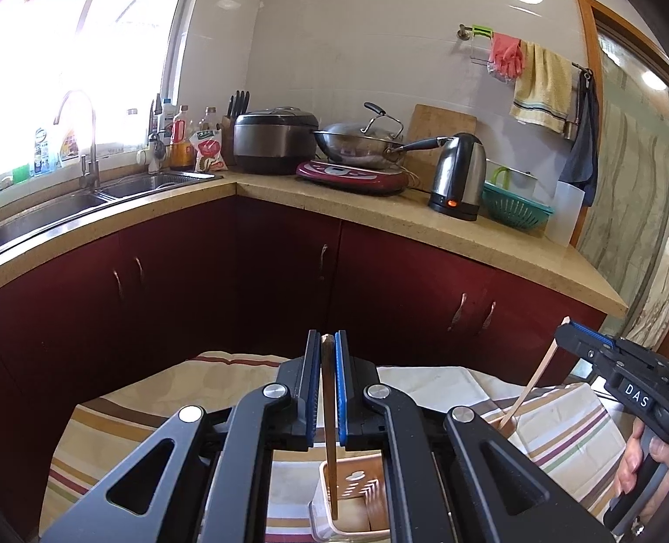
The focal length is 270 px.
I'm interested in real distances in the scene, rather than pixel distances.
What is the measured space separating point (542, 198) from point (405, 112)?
2.184ft

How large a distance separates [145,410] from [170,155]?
37.88 inches

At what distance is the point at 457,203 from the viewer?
2.072 feet

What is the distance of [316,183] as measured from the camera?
0.782 m

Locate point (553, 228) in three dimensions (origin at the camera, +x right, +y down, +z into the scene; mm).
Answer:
(765, -150, 701)

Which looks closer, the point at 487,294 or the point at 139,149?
the point at 487,294

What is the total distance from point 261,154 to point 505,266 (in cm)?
77.7

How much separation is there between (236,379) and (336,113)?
1.137 meters

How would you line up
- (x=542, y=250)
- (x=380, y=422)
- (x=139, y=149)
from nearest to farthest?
(x=380, y=422)
(x=542, y=250)
(x=139, y=149)

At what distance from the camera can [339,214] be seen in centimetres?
61.9

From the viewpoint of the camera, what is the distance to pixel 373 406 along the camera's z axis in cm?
7.4

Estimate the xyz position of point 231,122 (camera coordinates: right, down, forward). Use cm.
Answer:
(-41.7, -61.0, 92.4)

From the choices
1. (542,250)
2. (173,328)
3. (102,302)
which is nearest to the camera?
(102,302)

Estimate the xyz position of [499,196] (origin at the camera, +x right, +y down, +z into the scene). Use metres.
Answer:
(0.502, -0.230, 0.690)

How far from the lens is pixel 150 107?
0.746 m

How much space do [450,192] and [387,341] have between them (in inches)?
16.67

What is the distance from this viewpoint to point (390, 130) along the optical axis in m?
0.720

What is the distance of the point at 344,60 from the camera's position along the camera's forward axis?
94.8 centimetres

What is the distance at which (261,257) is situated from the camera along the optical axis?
2.626 feet

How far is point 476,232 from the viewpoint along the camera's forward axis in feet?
1.863

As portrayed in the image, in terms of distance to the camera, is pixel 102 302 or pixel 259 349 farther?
pixel 259 349

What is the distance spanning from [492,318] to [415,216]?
30.3 centimetres

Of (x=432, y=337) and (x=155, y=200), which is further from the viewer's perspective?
(x=432, y=337)
